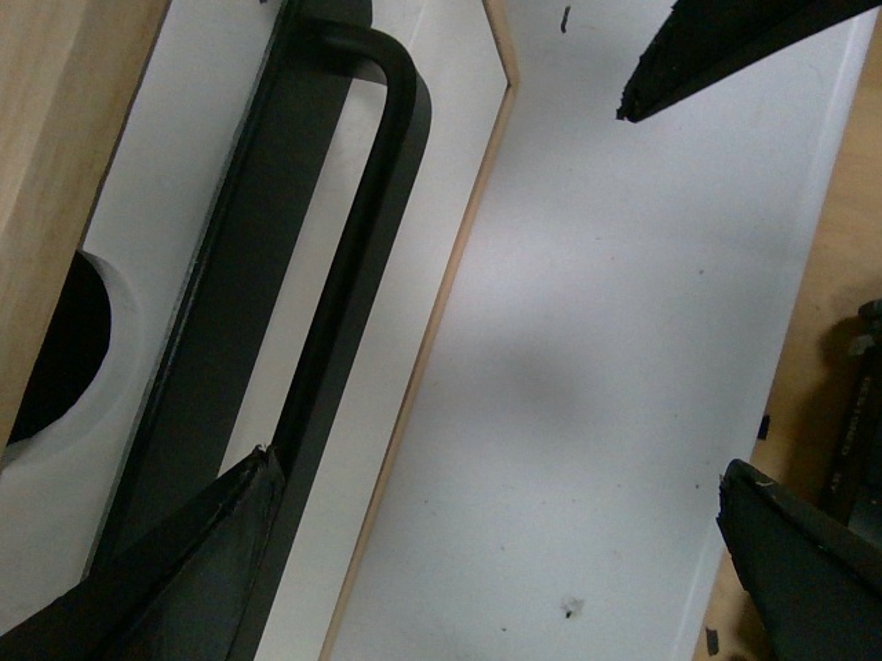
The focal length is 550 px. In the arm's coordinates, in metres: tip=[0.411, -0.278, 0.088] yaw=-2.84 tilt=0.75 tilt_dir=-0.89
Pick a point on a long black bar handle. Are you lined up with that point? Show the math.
Long black bar handle: at (372, 55)
Where the gripper would land if it went straight down: (570, 442)
Gap right in the image: about -0.029 m
Gap up in the image: about 0.091 m
Image right, in the arm's axes = (cos(yaw), sin(yaw)) = (cos(-2.84), sin(-2.84)) = (-0.955, -0.297)
Image up, in the arm's axes = (-sin(yaw), cos(yaw)) = (0.297, -0.955)
Move = gap right * image right + gap up * image up = -0.029 * (-0.955, -0.297) + 0.091 * (0.297, -0.955) = (0.055, -0.078) m
Target = tip + move = (0.411, -0.278) + (0.055, -0.078) = (0.466, -0.356) m
Distance to move = sqrt(0.055^2 + (-0.078)^2) = 0.095 m
Lined up (within 0.02 m)? 0.095 >= 0.02, so no
